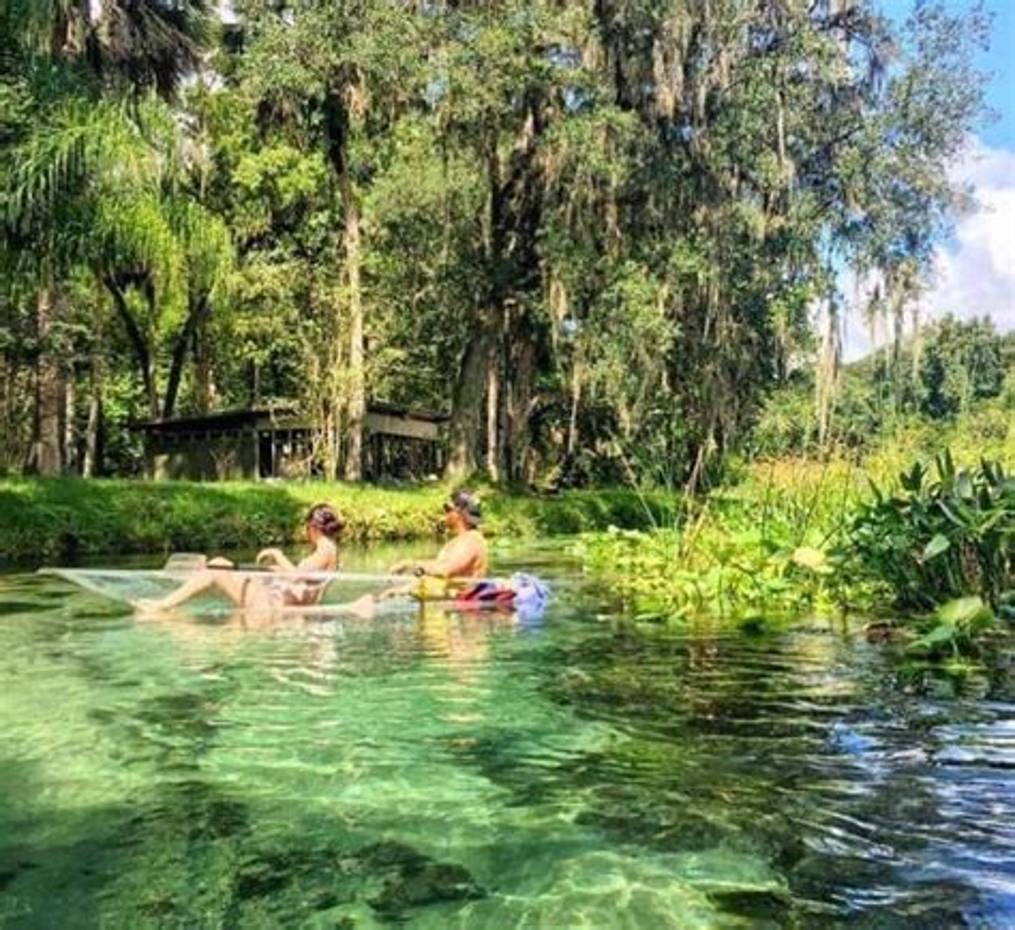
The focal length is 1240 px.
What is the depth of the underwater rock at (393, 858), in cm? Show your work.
Endpoints: (356, 854), (431, 863)
True size ≈ 28.6 cm
Size in the image = √((431 - 356)² + (863 - 854)²) = 76 px
Depth = focal length × true size / size in the image = 1240 × 28.6 / 76 = 466.6 cm
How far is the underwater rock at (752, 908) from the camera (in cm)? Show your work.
Endpoints: (716, 910), (791, 910)
True size ≈ 24.7 cm
Size in the image = 791 - 716 = 75 px
Depth = focal length × true size / size in the image = 1240 × 24.7 / 75 = 408.4 cm
